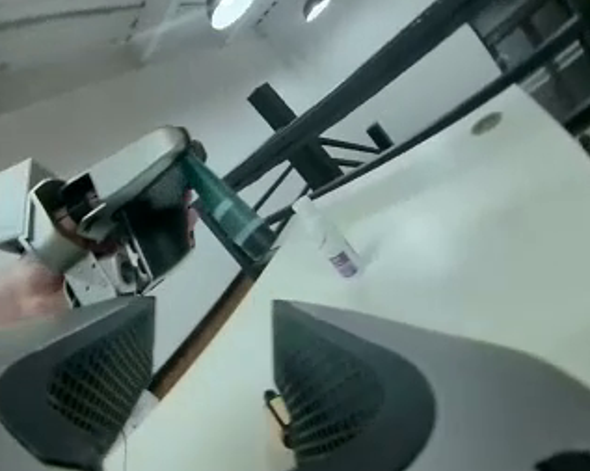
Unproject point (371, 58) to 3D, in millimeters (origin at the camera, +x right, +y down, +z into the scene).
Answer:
(210, -418, 613)

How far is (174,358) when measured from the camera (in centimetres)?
226.1

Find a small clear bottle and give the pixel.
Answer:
(337, 248)

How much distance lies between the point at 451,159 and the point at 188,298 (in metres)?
2.456

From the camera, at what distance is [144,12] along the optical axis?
6.914 ft

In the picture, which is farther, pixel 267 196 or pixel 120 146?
pixel 120 146

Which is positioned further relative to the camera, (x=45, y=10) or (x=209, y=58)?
(x=209, y=58)

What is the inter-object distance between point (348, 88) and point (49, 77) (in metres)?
2.930

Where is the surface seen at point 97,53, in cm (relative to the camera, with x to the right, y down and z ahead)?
(-215.9, -198.7, 216.0)

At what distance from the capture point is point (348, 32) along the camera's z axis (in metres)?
4.525

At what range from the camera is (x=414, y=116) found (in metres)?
5.103

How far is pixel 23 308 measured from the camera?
6.24 inches

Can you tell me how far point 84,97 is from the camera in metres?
2.026

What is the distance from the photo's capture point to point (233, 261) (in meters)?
2.935

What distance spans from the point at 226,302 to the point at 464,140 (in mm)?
2597

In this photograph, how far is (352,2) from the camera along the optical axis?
13.572 ft

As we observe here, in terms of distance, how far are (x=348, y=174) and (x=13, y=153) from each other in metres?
2.551
